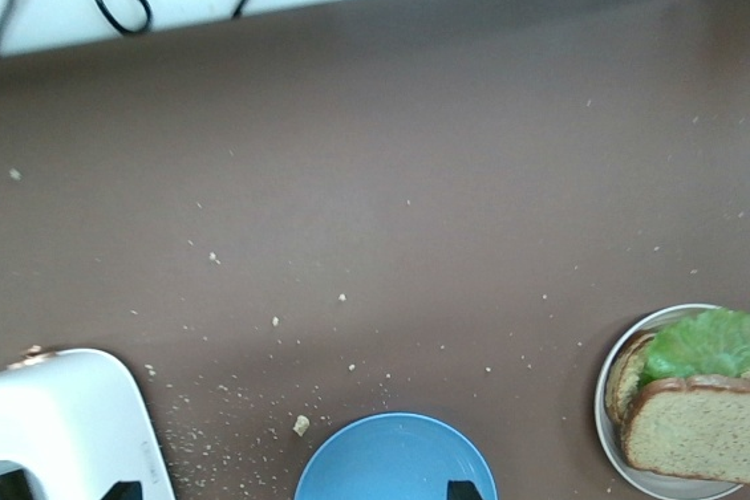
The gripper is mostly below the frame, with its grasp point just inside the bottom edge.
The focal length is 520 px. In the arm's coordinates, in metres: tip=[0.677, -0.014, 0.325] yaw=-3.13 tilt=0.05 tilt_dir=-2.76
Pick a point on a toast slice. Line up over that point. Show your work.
Toast slice: pixel (686, 425)
Going straight down, the gripper lands at: (303, 337)
Error right in the picture ≈ 0.267 m
Error up in the picture ≈ -0.046 m
Picture right, in the arm's axes = (cos(yaw), sin(yaw)) = (cos(-3.13), sin(-3.13)) = (-1.000, -0.012)
Picture up, in the arm's axes = (-sin(yaw), cos(yaw)) = (0.012, -1.000)
Move = error right × picture right + error up × picture up = 0.267 × (-1.000, -0.012) + (-0.046) × (0.012, -1.000) = (-0.268, 0.043) m
Goal = tip + move = (0.677, -0.014) + (-0.268, 0.043) = (0.409, 0.029) m
Distance to move = √((-0.268)² + 0.043²) = 0.271 m
Lined up before moving (within 0.02 m)? 0.271 ≥ 0.02, so no
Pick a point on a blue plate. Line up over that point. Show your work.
Blue plate: pixel (371, 494)
Going straight down, the gripper lands at: (303, 337)
Error right in the picture ≈ 0.061 m
Error up in the picture ≈ -0.156 m
Picture right, in the arm's axes = (cos(yaw), sin(yaw)) = (cos(-3.13), sin(-3.13)) = (-1.000, -0.012)
Picture up, in the arm's axes = (-sin(yaw), cos(yaw)) = (0.012, -1.000)
Move = error right × picture right + error up × picture up = 0.061 × (-1.000, -0.012) + (-0.156) × (0.012, -1.000) = (-0.063, 0.155) m
Goal = tip + move = (0.677, -0.014) + (-0.063, 0.155) = (0.614, 0.141) m
Distance to move = √((-0.063)² + 0.155²) = 0.167 m
Lined up before moving (within 0.02 m)? 0.167 ≥ 0.02, so no
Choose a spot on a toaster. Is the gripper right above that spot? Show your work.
Toaster: pixel (11, 456)
Going straight down, the gripper lands at: (303, 337)
Error right in the picture ≈ -0.191 m
Error up in the picture ≈ -0.049 m
Picture right, in the arm's axes = (cos(yaw), sin(yaw)) = (cos(-3.13), sin(-3.13)) = (-1.000, -0.012)
Picture up, in the arm's axes = (-sin(yaw), cos(yaw)) = (0.012, -1.000)
Move = error right × picture right + error up × picture up = -0.191 × (-1.000, -0.012) + (-0.049) × (0.012, -1.000) = (0.190, 0.051) m
Goal = tip + move = (0.677, -0.014) + (0.190, 0.051) = (0.867, 0.037) m
Distance to move = √(0.190² + 0.051²) = 0.197 m
Lined up (within 0.02 m)? 0.197 ≥ 0.02, so no
